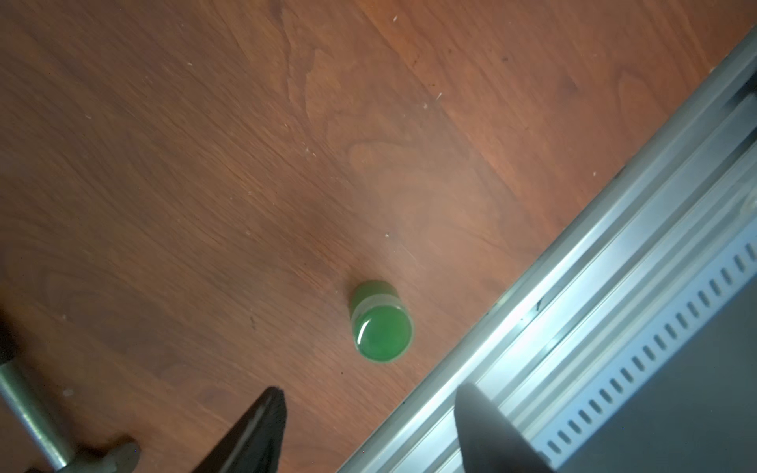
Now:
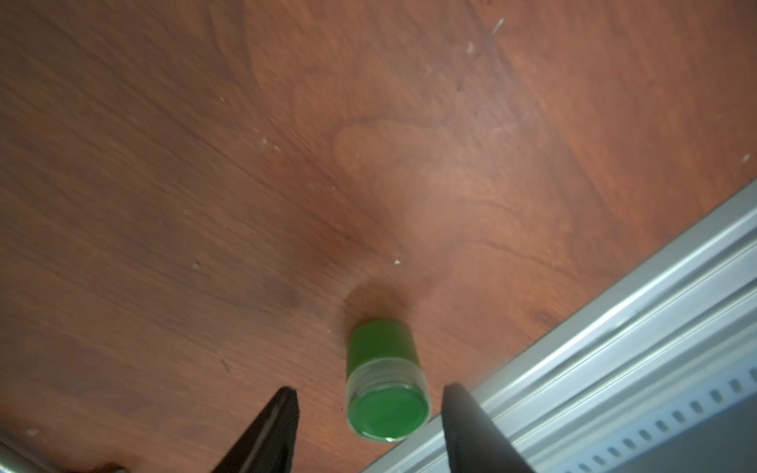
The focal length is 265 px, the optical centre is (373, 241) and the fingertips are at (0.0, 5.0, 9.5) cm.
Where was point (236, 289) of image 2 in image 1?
[273, 252]
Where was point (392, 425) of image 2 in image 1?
[387, 343]
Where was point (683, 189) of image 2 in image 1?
[563, 191]
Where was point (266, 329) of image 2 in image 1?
[290, 288]
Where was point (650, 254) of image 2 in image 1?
[555, 237]
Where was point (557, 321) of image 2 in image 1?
[503, 289]
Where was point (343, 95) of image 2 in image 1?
[355, 126]
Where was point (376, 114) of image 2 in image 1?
[374, 138]
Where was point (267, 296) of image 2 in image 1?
[294, 259]
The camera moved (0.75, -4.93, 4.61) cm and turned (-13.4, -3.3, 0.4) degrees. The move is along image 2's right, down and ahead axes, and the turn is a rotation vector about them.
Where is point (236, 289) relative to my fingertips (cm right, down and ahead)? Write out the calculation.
In image 1: (273, 252)
Lens distortion: small
Corrected for the turn = (273, 252) rotated by (13.4, 3.3, -0.4) degrees = (288, 190)
Shift in y = 190 - 289 = -99 px
Pixels from centre = 190 - 241 = -51 px
Depth = (focal length × move down - pixels from centre × move ahead) / shift = (265 × (-4.93) - (-51) × 4.61) / (-99) = (-1306.45 - (-235.11)) / (-99) = -1071.34 / (-99) = 10.8 cm
Right of the camera ≈ -5.5 cm
Down from the camera ≈ 1.8 cm
From the fingertips = (right, down, depth) - fingertips = (-5.5, 1.8, 10.8) - (0.0, 5.0, 9.5) = (-5.5, -3.2, 1.3) cm
Is that point where the fingertips would close? no
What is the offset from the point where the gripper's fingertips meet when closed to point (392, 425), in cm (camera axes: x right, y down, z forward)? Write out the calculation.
In image 1: (387, 343)
Lens distortion: small
Corrected for the turn = (387, 343) rotated by (13.4, 3.3, -0.4) degrees = (402, 277)
Shift in y = 277 - 425 = -148 px
Pixels from centre = 277 - 241 = 36 px
Depth = (focal length × move down - pixels from centre × move ahead) / shift = (265 × (-4.93) - 36 × 4.61) / (-148) = (-1306.45 - 165.96) / (-148) = -1472.41 / (-148) = 9.9 cm
Right of the camera ≈ 0.7 cm
Down from the camera ≈ 6.4 cm
From the fingertips = (right, down, depth) - fingertips = (0.7, 6.4, 9.9) - (0.0, 5.0, 9.5) = (0.7, 1.4, 0.4) cm
Is that point where the fingertips would close? maybe
